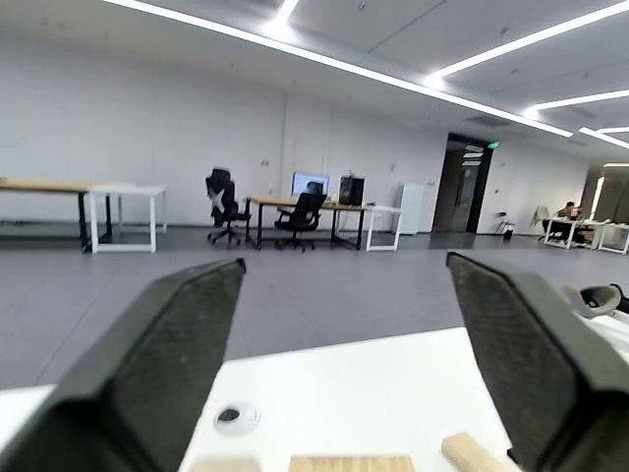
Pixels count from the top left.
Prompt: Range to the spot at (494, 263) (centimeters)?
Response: 7.5 centimeters

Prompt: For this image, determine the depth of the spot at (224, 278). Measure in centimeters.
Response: 8.4 centimeters

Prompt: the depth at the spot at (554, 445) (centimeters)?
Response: 5.2 centimeters

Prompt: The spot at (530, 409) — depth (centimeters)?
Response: 5.9 centimeters

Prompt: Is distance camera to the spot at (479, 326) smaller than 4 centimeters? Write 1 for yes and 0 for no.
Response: 0

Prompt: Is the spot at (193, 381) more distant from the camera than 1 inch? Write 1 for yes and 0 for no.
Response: 1

